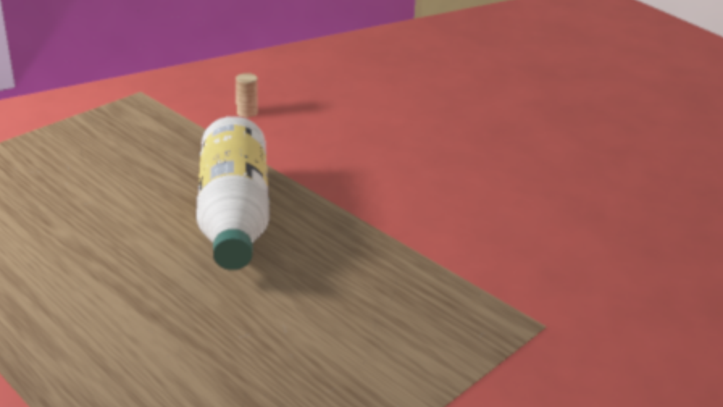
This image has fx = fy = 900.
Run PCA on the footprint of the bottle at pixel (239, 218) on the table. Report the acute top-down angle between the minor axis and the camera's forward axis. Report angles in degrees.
83
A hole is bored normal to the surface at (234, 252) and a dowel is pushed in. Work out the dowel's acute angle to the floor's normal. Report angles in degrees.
90
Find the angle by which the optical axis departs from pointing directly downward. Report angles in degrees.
57
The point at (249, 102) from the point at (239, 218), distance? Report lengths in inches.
10
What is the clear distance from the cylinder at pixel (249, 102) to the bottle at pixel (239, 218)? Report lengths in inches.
4
